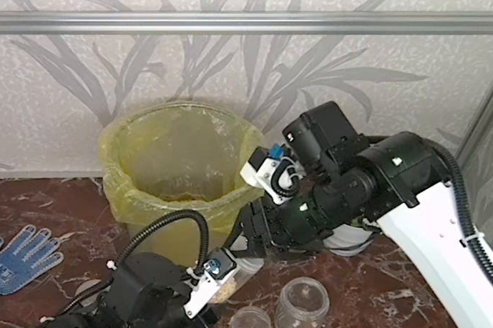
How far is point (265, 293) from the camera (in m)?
1.03
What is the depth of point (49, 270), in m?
1.07
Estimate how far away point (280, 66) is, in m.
1.06
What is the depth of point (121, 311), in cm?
55.8
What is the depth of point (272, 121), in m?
1.17
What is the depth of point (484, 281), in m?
0.47
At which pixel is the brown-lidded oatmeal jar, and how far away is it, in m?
(300, 312), 0.891 m
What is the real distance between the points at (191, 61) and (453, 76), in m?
0.54
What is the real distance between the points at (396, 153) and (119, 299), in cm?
31.4
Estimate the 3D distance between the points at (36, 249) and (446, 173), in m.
0.82
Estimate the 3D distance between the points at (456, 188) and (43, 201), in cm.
90.4
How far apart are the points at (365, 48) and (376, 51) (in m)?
0.03
